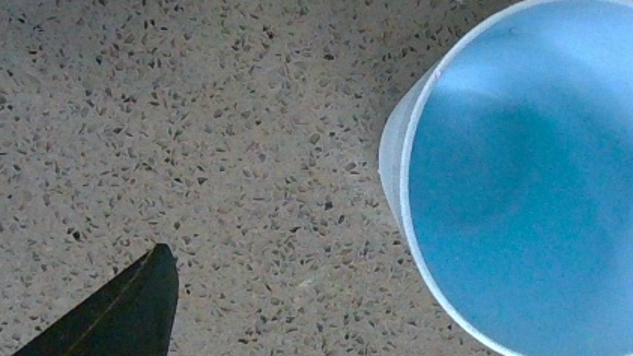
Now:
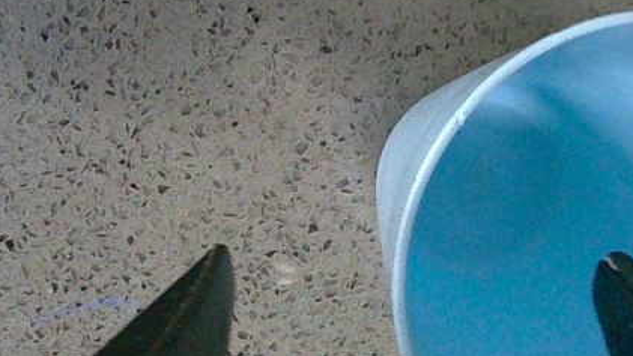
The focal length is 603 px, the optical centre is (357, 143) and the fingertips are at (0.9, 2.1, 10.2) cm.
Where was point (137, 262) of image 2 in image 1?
[183, 244]
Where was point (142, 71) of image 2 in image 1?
[179, 84]
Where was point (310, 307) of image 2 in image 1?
[330, 273]
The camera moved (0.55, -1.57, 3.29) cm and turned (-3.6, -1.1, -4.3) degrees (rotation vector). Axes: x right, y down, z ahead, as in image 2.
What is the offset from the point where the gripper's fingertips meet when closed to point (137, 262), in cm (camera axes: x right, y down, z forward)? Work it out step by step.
Same point in image 1: (183, 244)
Lens distortion: small
With the camera's turn undone = (183, 244) rotated by (3.6, 1.1, 4.3) degrees = (191, 192)
Parallax in y = 192 − 262 = -70 px
Pixels from centre = 192 − 143 = 49 px
Depth = (focal length × move down − pixels from centre × move ahead) / parallax = (603 × (-1.57) − 49 × 3.29) / (-70) = (-946.71 − 161.21) / (-70) = -1107.92 / (-70) = 15.8 cm
Right of the camera = (x − centre x) × depth / focal length = (137 − 357) × 15.8 / 603 = -5.8 cm
Down from the camera = (y − centre y) × depth / focal length = (262 − 143) × 15.8 / 603 = 3.1 cm
From the fingertips = (right, down, depth) − fingertips = (-5.8, 3.1, 15.8) − (0.9, 2.1, 10.2) = (-6.7, 1.0, 5.6) cm
Between the fingers? no
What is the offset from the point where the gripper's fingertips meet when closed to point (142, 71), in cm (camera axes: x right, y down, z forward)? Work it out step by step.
Same point in image 1: (179, 84)
Lens distortion: small
With the camera's turn undone = (179, 84) rotated by (3.6, 1.1, 4.3) degrees = (196, 33)
Parallax in x = 196 − 142 = 54 px
Pixels from centre = 196 − 357 = -161 px
Depth = (focal length × move right − pixels from centre × move ahead) / parallax = (603 × 0.55 − (-161) × 3.29) / 54 = (331.65 − (-529.69)) / 54 = 861.34 / 54 = 16.0 cm
Right of the camera = (x − centre x) × depth / focal length = (142 − 357) × 16.0 / 603 = -5.7 cm
Down from the camera = (y − centre y) × depth / focal length = (71 − 143) × 16.0 / 603 = -1.9 cm
From the fingertips = (right, down, depth) − fingertips = (-5.7, -1.9, 16.0) − (0.9, 2.1, 10.2) = (-6.6, -4.0, 5.8) cm
Between the fingers? no
